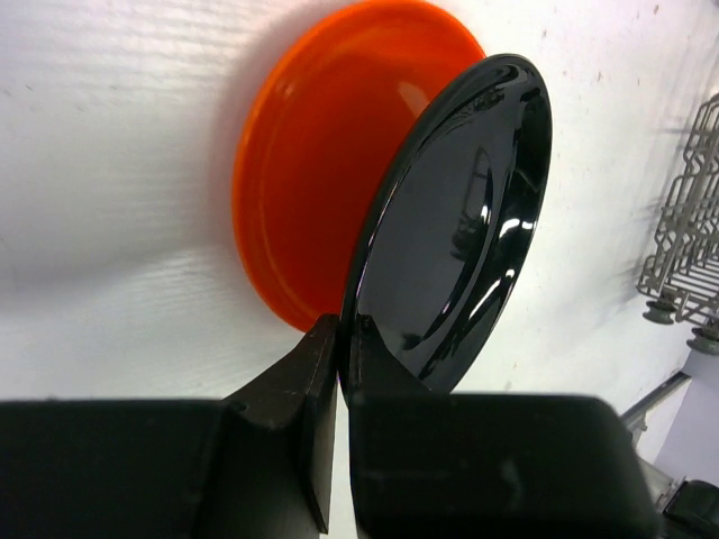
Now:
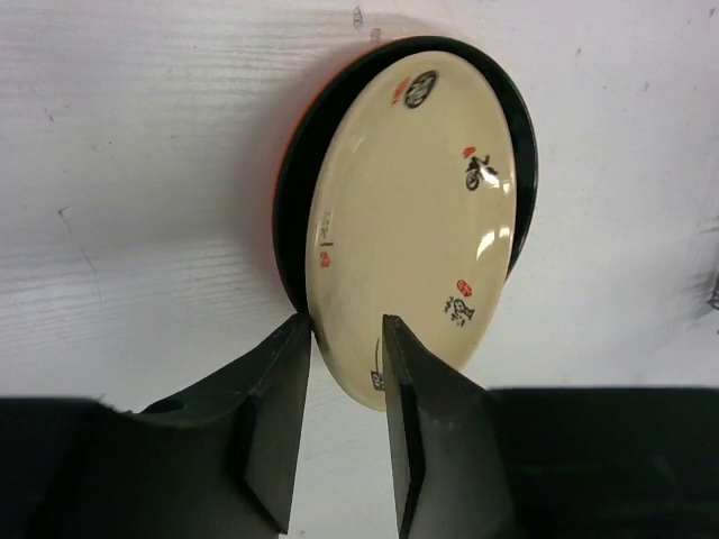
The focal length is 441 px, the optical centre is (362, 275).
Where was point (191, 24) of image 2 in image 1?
out of view
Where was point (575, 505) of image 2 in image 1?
on the gripper
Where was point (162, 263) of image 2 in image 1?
[99, 241]
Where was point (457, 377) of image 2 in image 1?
on the gripper
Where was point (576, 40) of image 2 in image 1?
[543, 22]
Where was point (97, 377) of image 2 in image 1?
[15, 380]
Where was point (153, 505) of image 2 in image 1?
on the gripper
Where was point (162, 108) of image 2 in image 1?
[100, 50]
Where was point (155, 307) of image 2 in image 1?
[91, 293]
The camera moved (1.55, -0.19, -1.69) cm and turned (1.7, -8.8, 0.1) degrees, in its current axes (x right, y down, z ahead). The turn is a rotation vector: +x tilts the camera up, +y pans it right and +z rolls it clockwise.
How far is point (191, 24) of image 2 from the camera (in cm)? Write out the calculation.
Same point in image 1: out of view, so can't triangulate
Estimated depth ≈ 15.3 cm
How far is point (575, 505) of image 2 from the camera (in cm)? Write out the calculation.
Same point in image 1: it moves with the camera, so can't triangulate
Estimated depth ≈ 2.9 cm
